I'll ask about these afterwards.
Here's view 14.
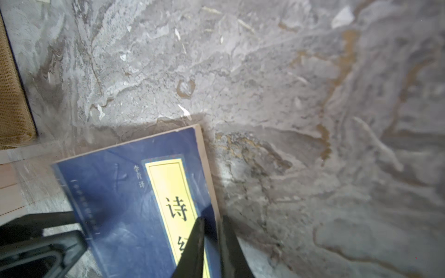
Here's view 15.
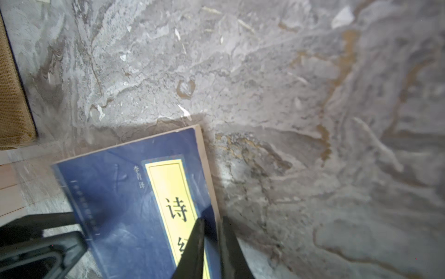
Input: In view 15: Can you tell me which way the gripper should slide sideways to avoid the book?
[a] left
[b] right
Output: b
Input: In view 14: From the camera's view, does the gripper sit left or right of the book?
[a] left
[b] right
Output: b
